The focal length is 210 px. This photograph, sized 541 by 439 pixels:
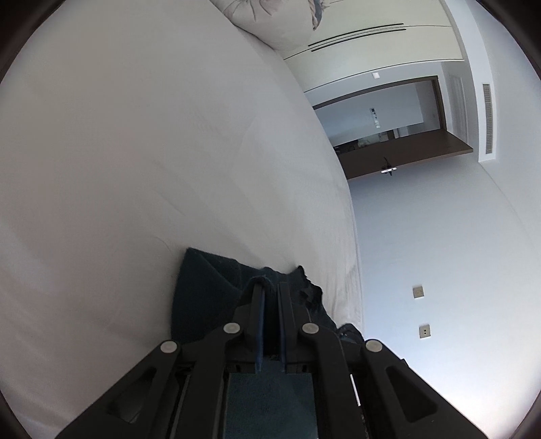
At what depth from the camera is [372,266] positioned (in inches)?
64.27

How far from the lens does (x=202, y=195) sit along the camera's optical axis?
19.7cm

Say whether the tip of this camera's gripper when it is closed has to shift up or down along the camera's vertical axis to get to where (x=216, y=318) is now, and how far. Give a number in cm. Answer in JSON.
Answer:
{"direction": "down", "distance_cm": 3.6}

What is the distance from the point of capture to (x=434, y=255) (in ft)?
4.397

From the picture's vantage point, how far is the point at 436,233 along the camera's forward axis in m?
1.426

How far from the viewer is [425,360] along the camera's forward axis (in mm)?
965

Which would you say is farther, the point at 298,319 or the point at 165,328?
the point at 165,328

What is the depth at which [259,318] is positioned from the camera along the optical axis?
8.6cm

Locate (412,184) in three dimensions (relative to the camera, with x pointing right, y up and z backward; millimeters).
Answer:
(1513, 527, -1813)

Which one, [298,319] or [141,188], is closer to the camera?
[298,319]

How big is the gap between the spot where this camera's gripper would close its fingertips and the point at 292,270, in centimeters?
19.4

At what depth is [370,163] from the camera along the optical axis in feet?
6.802

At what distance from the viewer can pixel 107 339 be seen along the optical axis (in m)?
0.087

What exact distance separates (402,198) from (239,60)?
2028 mm

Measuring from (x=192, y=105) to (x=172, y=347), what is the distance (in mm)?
250

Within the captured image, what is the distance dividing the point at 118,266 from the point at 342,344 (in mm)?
137

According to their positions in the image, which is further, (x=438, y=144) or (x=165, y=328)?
(x=438, y=144)

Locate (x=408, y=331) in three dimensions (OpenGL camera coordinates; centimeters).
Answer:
(101.3, -72.7, -116.9)

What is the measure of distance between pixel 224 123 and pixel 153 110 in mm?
120

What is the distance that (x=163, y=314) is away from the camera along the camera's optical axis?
0.429 feet

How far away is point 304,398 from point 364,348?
0.267 m

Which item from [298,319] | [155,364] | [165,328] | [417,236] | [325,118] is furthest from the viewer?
[325,118]

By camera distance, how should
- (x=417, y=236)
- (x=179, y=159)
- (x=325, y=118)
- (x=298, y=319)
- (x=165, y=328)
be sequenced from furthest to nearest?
(x=325, y=118) > (x=417, y=236) > (x=179, y=159) > (x=165, y=328) > (x=298, y=319)

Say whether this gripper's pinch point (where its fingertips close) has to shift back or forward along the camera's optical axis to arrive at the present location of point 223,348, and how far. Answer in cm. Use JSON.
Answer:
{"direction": "back", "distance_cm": 6.5}

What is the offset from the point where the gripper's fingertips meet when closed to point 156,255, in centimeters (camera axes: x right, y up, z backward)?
(-8.6, 1.8, -0.9)

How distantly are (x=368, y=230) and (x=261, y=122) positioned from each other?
1.770 m

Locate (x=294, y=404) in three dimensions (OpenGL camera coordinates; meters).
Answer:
(0.031, -0.232, -0.211)
